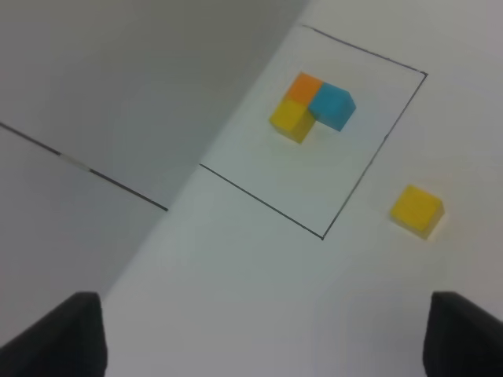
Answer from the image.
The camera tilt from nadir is 31°.
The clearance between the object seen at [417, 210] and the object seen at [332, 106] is 12.9cm.
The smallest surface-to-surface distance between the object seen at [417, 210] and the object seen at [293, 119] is 16.3cm.
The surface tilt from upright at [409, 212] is 88°.
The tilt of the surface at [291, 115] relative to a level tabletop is 1°.
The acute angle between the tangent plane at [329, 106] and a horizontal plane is 2°.
